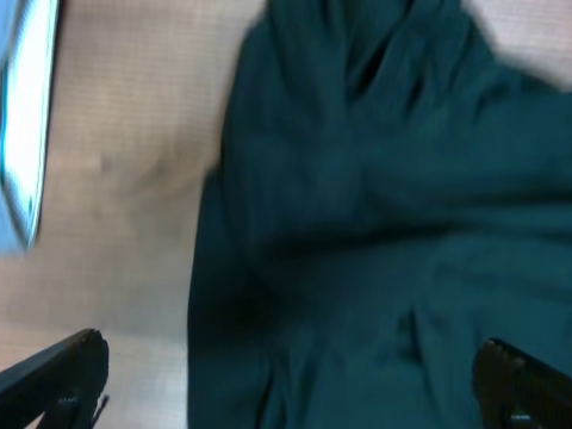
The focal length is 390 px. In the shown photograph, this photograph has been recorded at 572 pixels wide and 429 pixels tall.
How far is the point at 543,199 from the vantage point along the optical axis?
9.97 inches

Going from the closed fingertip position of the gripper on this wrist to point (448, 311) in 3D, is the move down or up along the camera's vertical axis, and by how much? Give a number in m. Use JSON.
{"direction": "down", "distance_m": 0.033}

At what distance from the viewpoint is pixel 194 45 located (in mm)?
235

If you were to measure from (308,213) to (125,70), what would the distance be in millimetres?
143

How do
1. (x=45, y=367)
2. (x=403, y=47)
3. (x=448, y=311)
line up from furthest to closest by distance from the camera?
1. (x=448, y=311)
2. (x=403, y=47)
3. (x=45, y=367)

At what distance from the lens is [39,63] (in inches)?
8.81

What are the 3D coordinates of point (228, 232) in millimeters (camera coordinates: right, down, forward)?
(-38, 12, 254)

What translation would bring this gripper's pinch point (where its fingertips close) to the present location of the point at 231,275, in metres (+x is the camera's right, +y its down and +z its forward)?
(-0.037, 0.007, 0.164)

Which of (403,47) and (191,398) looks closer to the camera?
(403,47)

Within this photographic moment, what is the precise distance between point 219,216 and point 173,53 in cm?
10.4

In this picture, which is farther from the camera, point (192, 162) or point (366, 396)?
point (366, 396)

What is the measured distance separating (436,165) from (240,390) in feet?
0.667

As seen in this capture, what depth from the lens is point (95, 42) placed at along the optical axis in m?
0.233

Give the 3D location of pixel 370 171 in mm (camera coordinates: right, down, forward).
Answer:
(54, -28, 246)

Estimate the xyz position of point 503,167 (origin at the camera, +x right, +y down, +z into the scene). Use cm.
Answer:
(14.1, -3.0, 24.6)

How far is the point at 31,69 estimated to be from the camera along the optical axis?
22.3cm

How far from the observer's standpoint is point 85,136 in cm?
24.3

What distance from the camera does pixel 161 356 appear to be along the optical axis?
0.882ft

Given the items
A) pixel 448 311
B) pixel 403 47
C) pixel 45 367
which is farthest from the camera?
pixel 448 311

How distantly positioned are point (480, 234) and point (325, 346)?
0.129 metres

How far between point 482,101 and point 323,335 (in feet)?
0.603

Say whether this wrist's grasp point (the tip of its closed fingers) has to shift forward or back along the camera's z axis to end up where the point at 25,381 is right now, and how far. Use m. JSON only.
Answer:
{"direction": "back", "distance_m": 0.027}

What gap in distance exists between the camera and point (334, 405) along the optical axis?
0.273m

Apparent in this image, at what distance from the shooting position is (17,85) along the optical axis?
0.220 meters

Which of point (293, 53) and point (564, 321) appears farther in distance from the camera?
point (564, 321)

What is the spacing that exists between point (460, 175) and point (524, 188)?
4.6cm

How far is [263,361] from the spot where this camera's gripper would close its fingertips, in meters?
0.186
